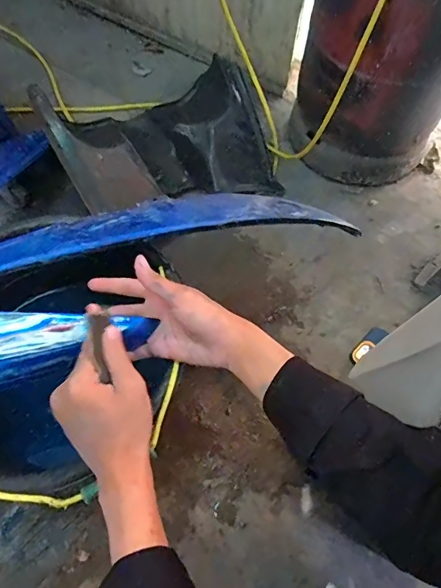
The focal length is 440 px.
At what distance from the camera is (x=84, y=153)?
2.621ft

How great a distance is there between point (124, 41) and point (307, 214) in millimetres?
941

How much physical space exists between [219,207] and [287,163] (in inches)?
17.72

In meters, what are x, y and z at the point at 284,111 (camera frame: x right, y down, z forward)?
(0.152, -0.431, 1.040)

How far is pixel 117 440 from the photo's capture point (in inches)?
14.94

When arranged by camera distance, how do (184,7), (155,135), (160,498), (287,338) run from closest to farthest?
(160,498)
(287,338)
(155,135)
(184,7)

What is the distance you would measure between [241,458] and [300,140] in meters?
0.661

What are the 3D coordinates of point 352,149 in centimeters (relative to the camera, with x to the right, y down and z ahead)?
(25.6, -28.0, 85.5)

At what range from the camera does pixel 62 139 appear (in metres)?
0.776

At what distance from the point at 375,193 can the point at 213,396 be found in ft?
1.786

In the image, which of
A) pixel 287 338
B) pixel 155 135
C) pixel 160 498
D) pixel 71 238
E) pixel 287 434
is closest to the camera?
pixel 287 434

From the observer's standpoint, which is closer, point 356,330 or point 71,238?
point 71,238

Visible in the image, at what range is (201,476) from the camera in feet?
2.195

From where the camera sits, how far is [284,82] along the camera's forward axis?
1.060m

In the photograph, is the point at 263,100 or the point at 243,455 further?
the point at 263,100

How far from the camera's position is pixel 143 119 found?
962 millimetres

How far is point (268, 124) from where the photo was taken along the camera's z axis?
0.978m

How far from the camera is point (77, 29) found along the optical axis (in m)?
1.268

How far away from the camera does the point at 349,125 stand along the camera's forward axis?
810 millimetres

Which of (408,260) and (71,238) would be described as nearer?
(71,238)

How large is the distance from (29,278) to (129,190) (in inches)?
9.66

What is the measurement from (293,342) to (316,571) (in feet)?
1.127

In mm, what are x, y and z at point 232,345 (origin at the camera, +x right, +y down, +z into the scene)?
(12, 51, 436)
